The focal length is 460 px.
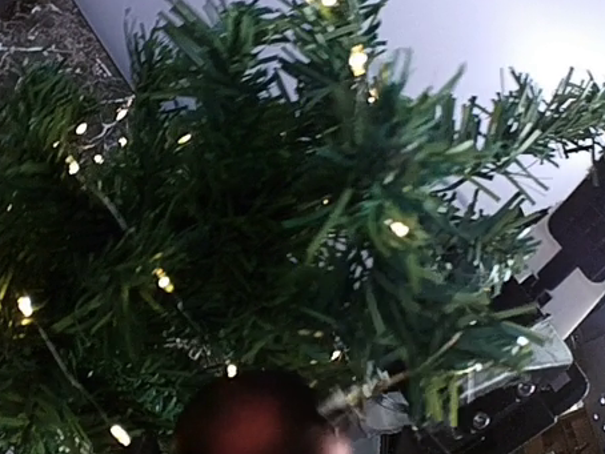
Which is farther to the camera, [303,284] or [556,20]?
[556,20]

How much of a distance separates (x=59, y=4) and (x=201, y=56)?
0.695 m

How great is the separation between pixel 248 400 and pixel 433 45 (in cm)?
72.6

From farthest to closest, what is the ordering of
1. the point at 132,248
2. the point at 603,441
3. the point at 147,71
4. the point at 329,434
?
the point at 603,441 → the point at 147,71 → the point at 132,248 → the point at 329,434

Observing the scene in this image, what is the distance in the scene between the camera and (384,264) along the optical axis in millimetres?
112

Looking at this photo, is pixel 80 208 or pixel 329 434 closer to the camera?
pixel 329 434

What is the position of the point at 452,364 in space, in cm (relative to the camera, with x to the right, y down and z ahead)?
(3.5, 3.2, 9.9)

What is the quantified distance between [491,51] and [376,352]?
0.725 meters

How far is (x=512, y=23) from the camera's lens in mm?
655

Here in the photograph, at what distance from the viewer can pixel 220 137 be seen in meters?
0.133

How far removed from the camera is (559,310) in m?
0.180

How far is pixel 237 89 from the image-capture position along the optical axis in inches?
5.08

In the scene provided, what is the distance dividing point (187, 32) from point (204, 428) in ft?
0.350

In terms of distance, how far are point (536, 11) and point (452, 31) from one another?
15.5cm

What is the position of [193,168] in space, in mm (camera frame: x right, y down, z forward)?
(-34, -18, 138)

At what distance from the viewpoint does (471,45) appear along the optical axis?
27.00 inches

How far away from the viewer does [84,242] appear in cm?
12.5

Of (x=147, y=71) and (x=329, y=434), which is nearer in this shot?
(x=329, y=434)

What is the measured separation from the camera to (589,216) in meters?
0.154

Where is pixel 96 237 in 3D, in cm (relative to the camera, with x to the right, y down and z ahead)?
(-6.1, 0.3, 12.5)

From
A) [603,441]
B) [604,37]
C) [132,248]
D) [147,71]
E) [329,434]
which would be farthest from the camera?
[603,441]

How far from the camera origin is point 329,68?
4.78 inches

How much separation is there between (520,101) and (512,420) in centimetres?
12.9
